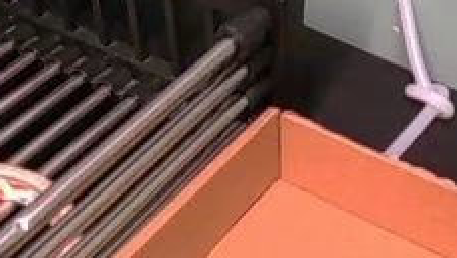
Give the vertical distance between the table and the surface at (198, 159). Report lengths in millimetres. 37 mm
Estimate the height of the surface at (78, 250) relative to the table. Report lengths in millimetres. 49 mm
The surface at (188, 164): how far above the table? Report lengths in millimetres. 41 mm
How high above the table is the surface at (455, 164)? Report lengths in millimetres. 0 mm
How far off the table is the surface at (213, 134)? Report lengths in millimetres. 44 mm
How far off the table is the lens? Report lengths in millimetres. 256 mm
